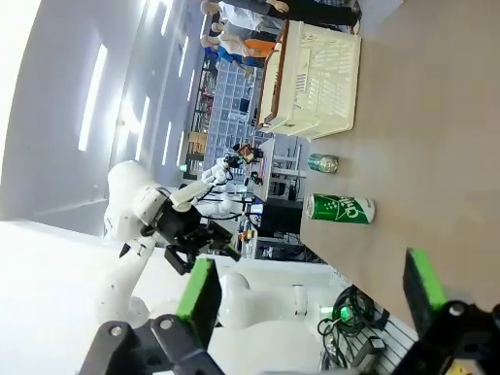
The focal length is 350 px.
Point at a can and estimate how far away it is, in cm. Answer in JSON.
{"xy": [337, 209], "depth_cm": 65.6}
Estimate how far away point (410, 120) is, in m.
0.597
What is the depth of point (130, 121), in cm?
409.4
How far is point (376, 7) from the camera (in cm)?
288.1
